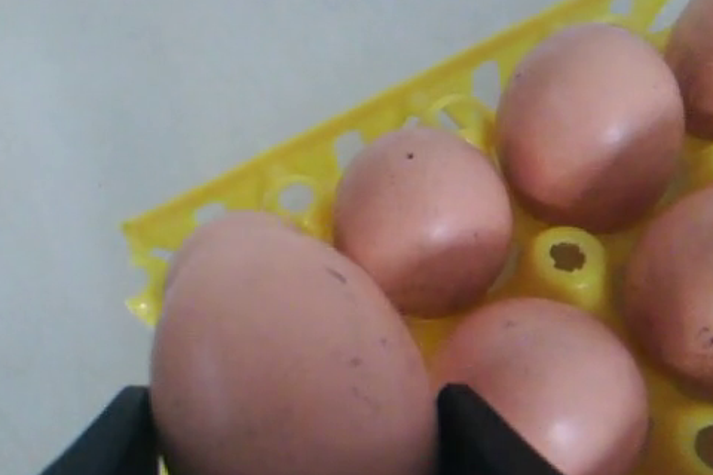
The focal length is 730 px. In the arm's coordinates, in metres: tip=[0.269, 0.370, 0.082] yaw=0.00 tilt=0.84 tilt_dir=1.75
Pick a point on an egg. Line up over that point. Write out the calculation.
Egg: at (590, 112)
Where the gripper would land: (295, 438)
Error right in the picture: about 0.061 m
Error up in the picture: about 0.074 m
Picture right, in the arm's axes = (cos(yaw), sin(yaw)) = (cos(0.00), sin(0.00)) = (1.000, 0.000)
Picture up, in the arm's axes = (-sin(yaw), cos(yaw)) = (0.000, 1.000)
Move = error right * picture right + error up * picture up = 0.061 * (1.000, 0.000) + 0.074 * (0.000, 1.000) = (0.061, 0.074) m
Target = tip + move = (0.269, 0.370) + (0.061, 0.074) = (0.330, 0.444) m
Distance to move = sqrt(0.061^2 + 0.074^2) = 0.096 m
Lined up already (within 0.02 m)? 0.096 >= 0.02, so no
